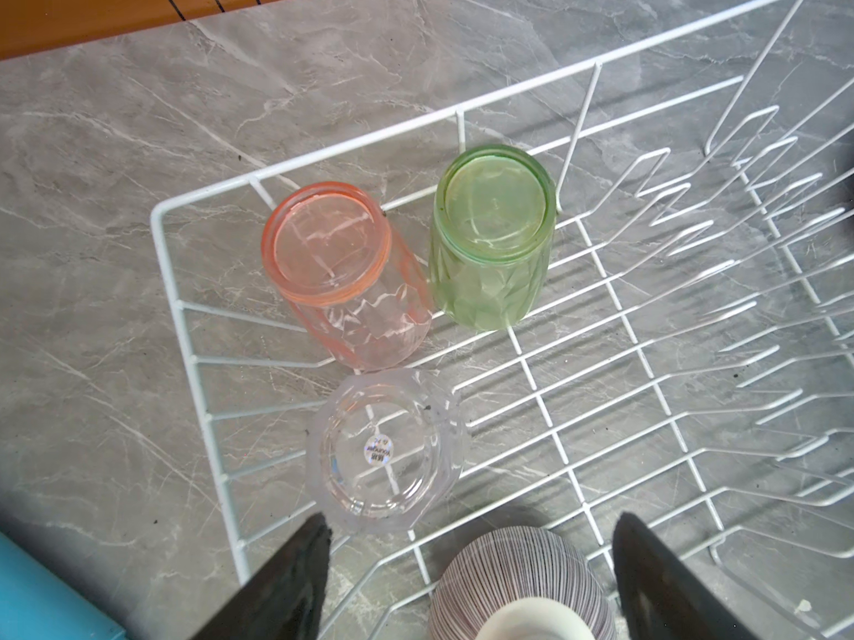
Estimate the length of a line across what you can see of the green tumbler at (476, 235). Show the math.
Physical size ≈ 6.1 cm
Opposite edges: (430, 229), (551, 245)
Apparent size = √((551 − 430)² + (245 − 229)²) = 122 px
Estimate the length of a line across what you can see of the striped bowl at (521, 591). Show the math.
Physical size ≈ 9.8 cm
Opposite edges: (433, 594), (603, 594)
Apparent size = 603 − 433 = 170 px
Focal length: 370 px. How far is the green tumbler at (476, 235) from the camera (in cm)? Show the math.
Depth = focal length × physical size ÷ apparent size = 370 × 6.1 ÷ 122 = 18.5 cm
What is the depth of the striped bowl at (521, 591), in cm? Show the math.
Depth = focal length × physical size ÷ apparent size = 370 × 9.8 ÷ 170 = 21.3 cm
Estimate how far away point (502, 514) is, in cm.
26.4
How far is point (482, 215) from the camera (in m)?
0.186
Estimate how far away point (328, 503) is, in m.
0.160
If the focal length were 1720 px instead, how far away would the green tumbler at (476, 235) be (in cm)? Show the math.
Depth = focal length × physical size ÷ apparent size = 1720 × 6.1 ÷ 122 = 86.0 cm
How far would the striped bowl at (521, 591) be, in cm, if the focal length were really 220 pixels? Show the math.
Depth = focal length × physical size ÷ apparent size = 220 × 9.8 ÷ 170 = 12.7 cm
